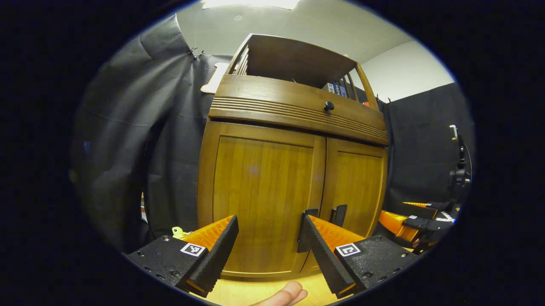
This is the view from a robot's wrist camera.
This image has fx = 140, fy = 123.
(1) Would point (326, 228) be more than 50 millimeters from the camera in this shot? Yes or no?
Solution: yes
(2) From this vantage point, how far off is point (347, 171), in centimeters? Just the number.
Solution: 23.6
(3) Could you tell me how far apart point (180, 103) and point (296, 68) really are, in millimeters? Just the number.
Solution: 684
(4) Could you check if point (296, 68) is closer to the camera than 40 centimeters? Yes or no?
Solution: no
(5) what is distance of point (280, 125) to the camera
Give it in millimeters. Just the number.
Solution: 225
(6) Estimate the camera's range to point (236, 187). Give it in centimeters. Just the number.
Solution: 19.5
